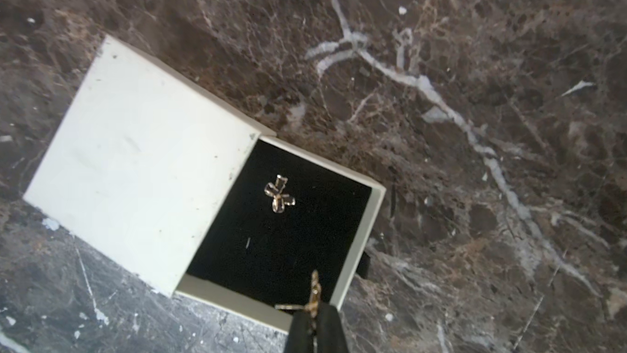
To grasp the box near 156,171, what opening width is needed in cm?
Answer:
Approx. 8.1 centimeters.
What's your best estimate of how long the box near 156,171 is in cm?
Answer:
Approx. 14.8 centimeters.
